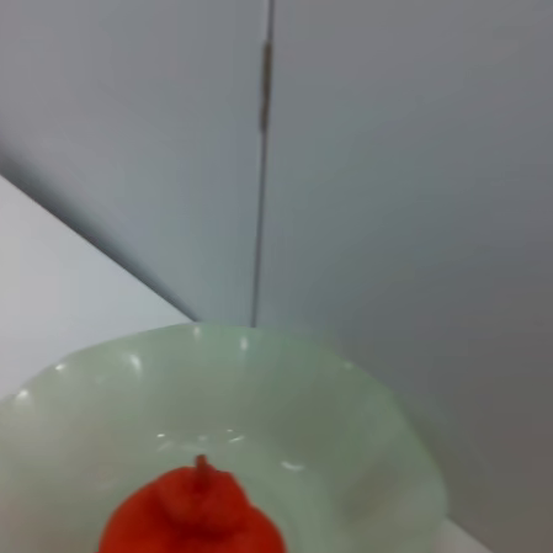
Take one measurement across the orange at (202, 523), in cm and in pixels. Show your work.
True size ≈ 7.2 cm
Opposite edges: (107, 523), (272, 523)
Size in the image = 272 - 107 = 165 px
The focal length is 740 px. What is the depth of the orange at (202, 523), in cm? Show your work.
Depth = focal length * true size / size in the image = 740 * 7.2 / 165 = 32.3 cm
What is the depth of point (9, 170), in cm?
66.3
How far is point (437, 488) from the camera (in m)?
0.357
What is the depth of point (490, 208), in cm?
31.0
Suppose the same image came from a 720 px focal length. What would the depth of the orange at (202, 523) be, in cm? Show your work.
Depth = focal length * true size / size in the image = 720 * 7.2 / 165 = 31.4 cm
